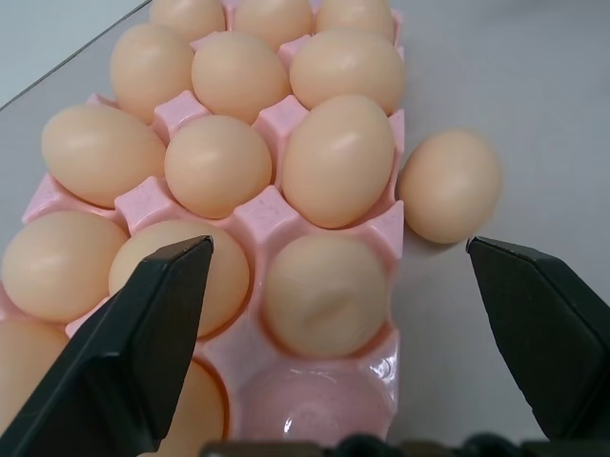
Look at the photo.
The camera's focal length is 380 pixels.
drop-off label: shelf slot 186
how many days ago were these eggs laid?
can't tell from the photo
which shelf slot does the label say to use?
slot 186
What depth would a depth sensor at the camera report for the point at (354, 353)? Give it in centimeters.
11.2
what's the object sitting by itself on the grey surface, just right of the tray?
an egg
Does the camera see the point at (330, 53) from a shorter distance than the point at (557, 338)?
no
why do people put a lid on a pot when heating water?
it keeps the heat in so the water boils faster.
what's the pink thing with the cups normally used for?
holding and storing eggs
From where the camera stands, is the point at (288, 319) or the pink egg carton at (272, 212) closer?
point at (288, 319)
